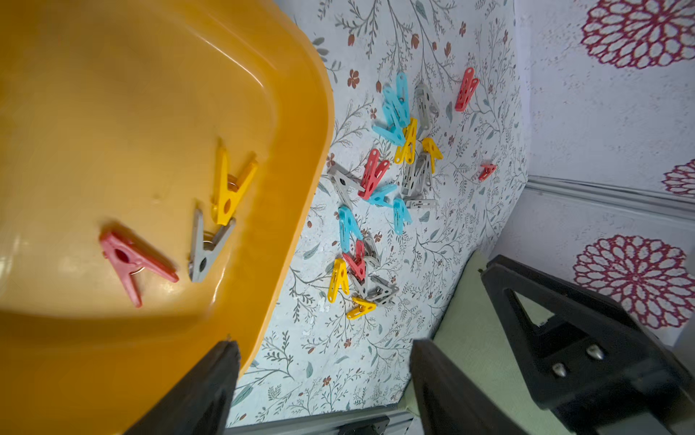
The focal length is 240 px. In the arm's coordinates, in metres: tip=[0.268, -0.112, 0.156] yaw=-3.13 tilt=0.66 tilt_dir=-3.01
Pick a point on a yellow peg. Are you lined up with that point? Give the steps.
Yellow peg: pixel (230, 186)
Where the gripper would land if lowered vertically: (225, 226)
Gap right in the picture ≈ 0.010 m
Gap up in the picture ≈ 0.029 m
Picture right, in the arm's axes = (cos(yaw), sin(yaw)) = (cos(-3.13), sin(-3.13)) = (-1.000, -0.012)
Picture up, in the arm's axes = (-sin(yaw), cos(yaw)) = (0.012, -1.000)
Move = gap right * picture right + gap up * picture up = 0.010 * (-1.000, -0.012) + 0.029 * (0.012, -1.000) = (-0.010, -0.029) m
Target = tip + move = (0.268, -0.112) + (-0.010, -0.029) = (0.258, -0.141) m
Distance to move = sqrt((-0.010)^2 + (-0.029)^2) = 0.031 m
Lined up (within 0.02 m)? 0.031 >= 0.02, so no
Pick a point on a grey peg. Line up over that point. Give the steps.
Grey peg: pixel (203, 254)
Where the gripper would land if lowered vertically: (225, 226)
Gap right in the picture ≈ -0.019 m
Gap up in the picture ≈ -0.017 m
Picture right, in the arm's axes = (cos(yaw), sin(yaw)) = (cos(-3.13), sin(-3.13)) = (-1.000, -0.012)
Picture up, in the arm's axes = (-sin(yaw), cos(yaw)) = (0.012, -1.000)
Move = gap right * picture right + gap up * picture up = -0.019 * (-1.000, -0.012) + (-0.017) * (0.012, -1.000) = (0.019, 0.017) m
Target = tip + move = (0.268, -0.112) + (0.019, 0.017) = (0.287, -0.095) m
Distance to move = sqrt(0.019^2 + 0.017^2) = 0.025 m
Lined up before the move (within 0.02 m)? 0.025 >= 0.02, so no
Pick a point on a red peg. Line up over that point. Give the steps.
Red peg: pixel (375, 169)
Where the gripper would land if lowered vertically: (225, 226)
Gap right in the picture ≈ 0.178 m
Gap up in the picture ≈ 0.018 m
Picture right, in the arm's axes = (cos(yaw), sin(yaw)) = (cos(-3.13), sin(-3.13)) = (-1.000, -0.012)
Picture up, in the arm's axes = (-sin(yaw), cos(yaw)) = (0.012, -1.000)
Move = gap right * picture right + gap up * picture up = 0.178 * (-1.000, -0.012) + 0.018 * (0.012, -1.000) = (-0.178, -0.020) m
Target = tip + move = (0.268, -0.112) + (-0.178, -0.020) = (0.090, -0.132) m
Distance to move = sqrt((-0.178)^2 + (-0.020)^2) = 0.179 m
Lined up before the move (within 0.02 m)? 0.179 >= 0.02, so no
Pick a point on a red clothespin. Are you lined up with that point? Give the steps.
Red clothespin: pixel (469, 83)
Where the gripper would land if lowered vertically: (225, 226)
Gap right in the picture ≈ 0.387 m
Gap up in the picture ≈ 0.114 m
Picture right, in the arm's axes = (cos(yaw), sin(yaw)) = (cos(-3.13), sin(-3.13)) = (-1.000, -0.012)
Picture up, in the arm's axes = (-sin(yaw), cos(yaw)) = (0.012, -1.000)
Move = gap right * picture right + gap up * picture up = 0.387 * (-1.000, -0.012) + 0.114 * (0.012, -1.000) = (-0.386, -0.119) m
Target = tip + move = (0.268, -0.112) + (-0.386, -0.119) = (-0.118, -0.231) m
Distance to move = sqrt((-0.386)^2 + (-0.119)^2) = 0.404 m
Lined up (within 0.02 m)? 0.404 >= 0.02, so no
